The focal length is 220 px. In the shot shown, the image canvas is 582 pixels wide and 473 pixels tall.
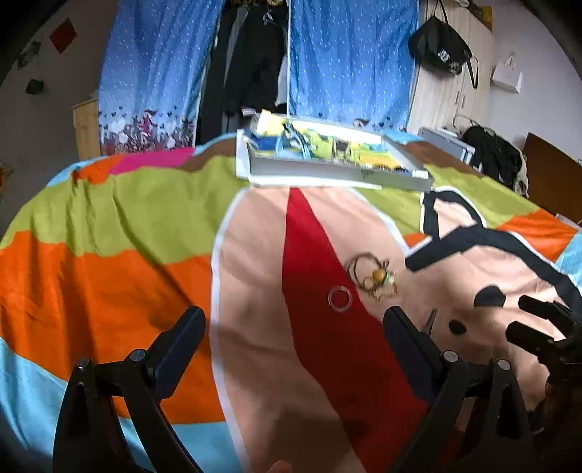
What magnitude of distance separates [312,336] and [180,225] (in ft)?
0.682

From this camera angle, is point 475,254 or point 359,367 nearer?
point 359,367

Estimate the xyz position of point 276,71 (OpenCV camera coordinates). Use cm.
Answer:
(-7.7, -85.1, 84.9)

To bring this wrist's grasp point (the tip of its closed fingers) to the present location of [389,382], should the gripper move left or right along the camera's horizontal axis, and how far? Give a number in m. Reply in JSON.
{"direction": "right", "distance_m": 0.085}

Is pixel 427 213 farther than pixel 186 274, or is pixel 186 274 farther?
pixel 427 213

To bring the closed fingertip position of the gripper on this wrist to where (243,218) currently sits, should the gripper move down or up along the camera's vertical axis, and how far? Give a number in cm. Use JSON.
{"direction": "up", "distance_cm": 6.9}

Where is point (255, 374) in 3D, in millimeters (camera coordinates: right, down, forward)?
(-29, 101, 153)

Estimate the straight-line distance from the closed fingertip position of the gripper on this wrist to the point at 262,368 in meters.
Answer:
0.074

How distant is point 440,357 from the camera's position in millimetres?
64

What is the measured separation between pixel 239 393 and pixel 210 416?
0.106 feet

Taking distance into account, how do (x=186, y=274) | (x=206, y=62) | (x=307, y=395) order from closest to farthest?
1. (x=307, y=395)
2. (x=186, y=274)
3. (x=206, y=62)

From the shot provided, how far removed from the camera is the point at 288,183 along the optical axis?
32.0cm

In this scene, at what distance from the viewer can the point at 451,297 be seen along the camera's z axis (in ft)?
0.898

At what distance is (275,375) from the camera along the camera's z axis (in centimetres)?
15.5

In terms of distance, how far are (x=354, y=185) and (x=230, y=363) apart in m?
0.310

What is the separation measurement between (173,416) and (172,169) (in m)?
0.384

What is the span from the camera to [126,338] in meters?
0.143

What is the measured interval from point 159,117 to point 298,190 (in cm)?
97.1

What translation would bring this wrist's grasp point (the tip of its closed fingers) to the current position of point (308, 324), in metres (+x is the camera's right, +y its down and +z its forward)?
(0.017, 0.049, 0.096)

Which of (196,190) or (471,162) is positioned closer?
(196,190)

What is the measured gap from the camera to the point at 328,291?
0.266m

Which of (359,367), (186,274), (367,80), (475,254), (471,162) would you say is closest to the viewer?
(359,367)

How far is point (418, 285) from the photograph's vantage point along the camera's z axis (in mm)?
285

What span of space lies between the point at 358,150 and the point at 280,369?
0.475 m

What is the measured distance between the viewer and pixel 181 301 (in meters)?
0.205

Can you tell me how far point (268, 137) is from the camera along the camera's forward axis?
438 mm

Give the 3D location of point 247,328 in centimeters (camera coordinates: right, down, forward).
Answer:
(-4.5, 8.3, 20.9)
